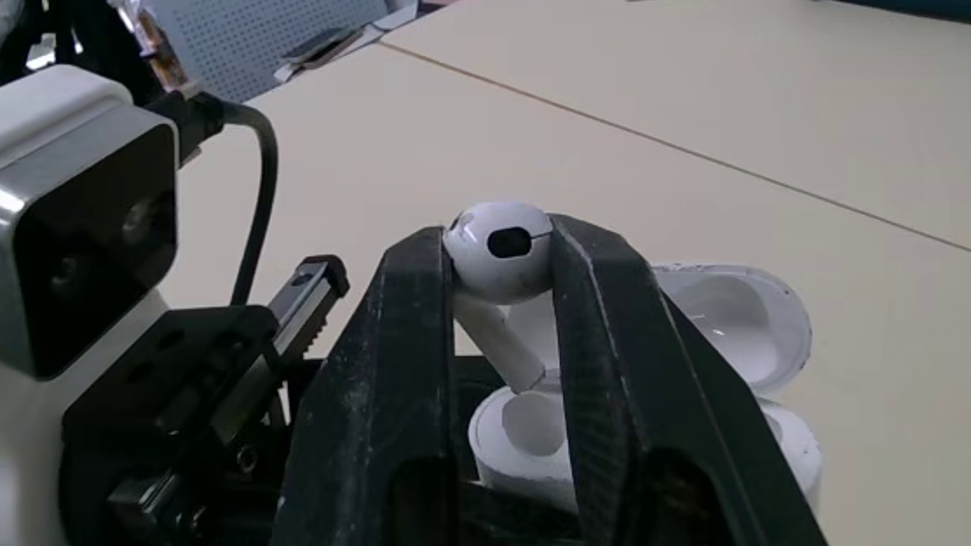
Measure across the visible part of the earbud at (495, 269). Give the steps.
Physical span ≈ 2.5 cm
Edge pixels: (493, 366), (498, 202)
Apparent span = √((498 - 493)² + (366 - 202)²) = 164 px
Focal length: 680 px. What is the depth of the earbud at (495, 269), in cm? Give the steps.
Distance from the camera = focal length · physical span / apparent span = 680 · 2.5 / 164 = 10.4 cm
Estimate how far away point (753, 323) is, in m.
0.10
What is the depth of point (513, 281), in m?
0.09
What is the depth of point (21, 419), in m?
0.12
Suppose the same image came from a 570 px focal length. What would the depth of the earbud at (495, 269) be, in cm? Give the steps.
Distance from the camera = focal length · physical span / apparent span = 570 · 2.5 / 164 = 8.7 cm
